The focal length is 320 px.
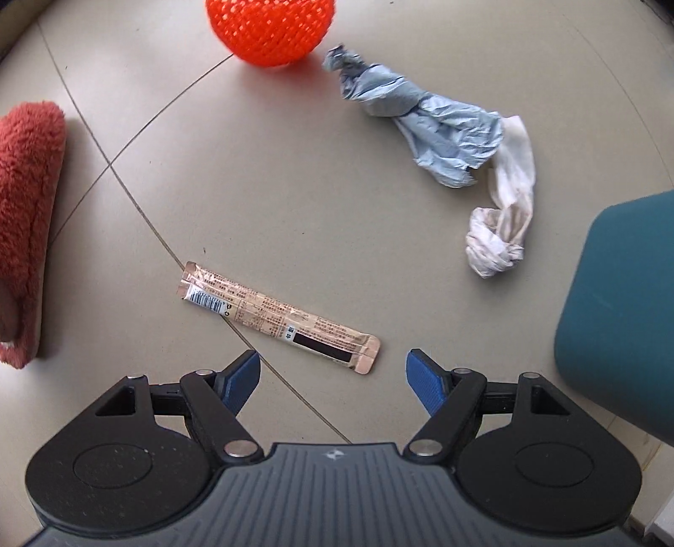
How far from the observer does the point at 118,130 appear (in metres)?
0.207

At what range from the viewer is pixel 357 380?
0.235 m

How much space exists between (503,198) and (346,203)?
123 mm

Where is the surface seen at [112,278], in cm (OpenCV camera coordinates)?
(-18.9, -0.3, 21.6)

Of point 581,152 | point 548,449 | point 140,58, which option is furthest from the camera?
point 581,152

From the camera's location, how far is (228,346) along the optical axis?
8.86 inches

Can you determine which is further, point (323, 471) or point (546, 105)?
point (546, 105)

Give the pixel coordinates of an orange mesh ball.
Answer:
(269,27)

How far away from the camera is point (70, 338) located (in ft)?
0.711

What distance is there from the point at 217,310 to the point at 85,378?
170mm

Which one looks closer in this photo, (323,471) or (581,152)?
(323,471)

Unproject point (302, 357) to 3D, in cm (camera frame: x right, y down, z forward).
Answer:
(-2.5, 5.7, 23.0)

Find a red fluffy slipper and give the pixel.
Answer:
(25, 219)

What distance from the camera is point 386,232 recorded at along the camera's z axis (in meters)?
0.228

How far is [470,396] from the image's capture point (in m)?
0.081

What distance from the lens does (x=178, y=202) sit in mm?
216

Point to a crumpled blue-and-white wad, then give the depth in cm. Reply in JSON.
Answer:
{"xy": [446, 139], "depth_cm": 19.4}

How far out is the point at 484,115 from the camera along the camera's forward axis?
7.40 inches

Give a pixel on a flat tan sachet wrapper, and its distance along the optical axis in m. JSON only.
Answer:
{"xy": [277, 317], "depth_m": 0.223}

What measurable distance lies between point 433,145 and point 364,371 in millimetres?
175

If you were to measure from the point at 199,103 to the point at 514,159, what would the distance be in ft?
0.874
